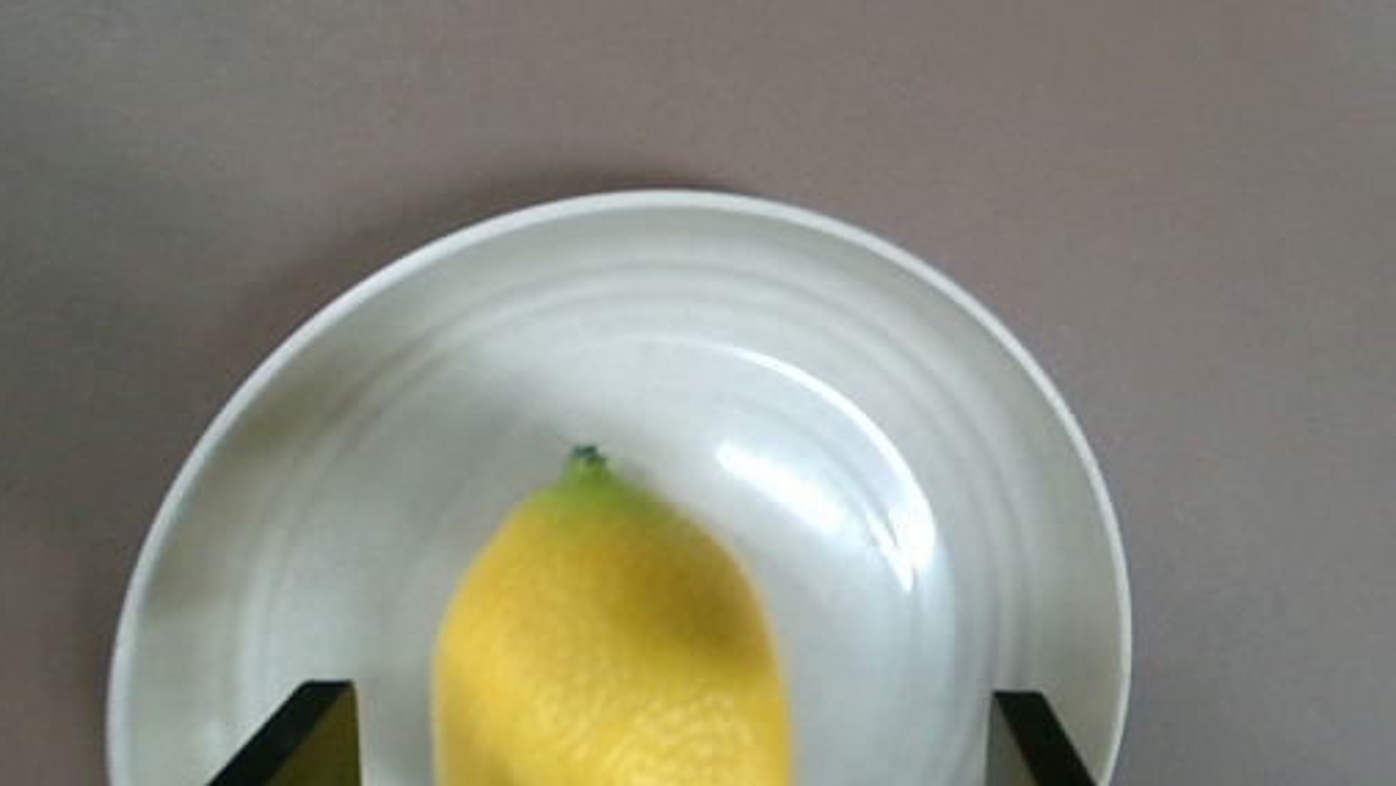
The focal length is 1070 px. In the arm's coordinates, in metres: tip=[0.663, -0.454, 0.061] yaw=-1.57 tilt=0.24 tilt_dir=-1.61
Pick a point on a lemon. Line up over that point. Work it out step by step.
Lemon: at (608, 685)
Where the gripper would land: (671, 731)
Gap right in the image ≈ -0.010 m
Gap up in the image ≈ 0.008 m
Image right, in the arm's axes = (cos(yaw), sin(yaw)) = (cos(-1.57), sin(-1.57)) = (0.001, -1.000)
Image up, in the arm's axes = (-sin(yaw), cos(yaw)) = (1.000, 0.001)
Move = gap right × image right + gap up × image up = -0.010 × (0.001, -1.000) + 0.008 × (1.000, 0.001) = (0.008, 0.010) m
Goal = tip + move = (0.663, -0.454) + (0.008, 0.010) = (0.671, -0.444) m
Length of the move = √(0.008² + 0.010²) = 0.013 m
Lined up before the move (within 0.02 m)? 0.013 < 0.02, so yes
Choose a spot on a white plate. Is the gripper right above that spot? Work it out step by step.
White plate: at (762, 359)
Where the gripper would land: (671, 731)
Gap right in the image ≈ 0.029 m
Gap up in the image ≈ 0.052 m
Image right, in the arm's axes = (cos(yaw), sin(yaw)) = (cos(-1.57), sin(-1.57)) = (0.001, -1.000)
Image up, in the arm's axes = (-sin(yaw), cos(yaw)) = (1.000, 0.001)
Move = gap right × image right + gap up × image up = 0.029 × (0.001, -1.000) + 0.052 × (1.000, 0.001) = (0.052, -0.029) m
Goal = tip + move = (0.663, -0.454) + (0.052, -0.029) = (0.715, -0.483) m
Length of the move = √(0.052² + (-0.029)²) = 0.060 m
Lined up (within 0.02 m)? 0.060 ≥ 0.02, so no
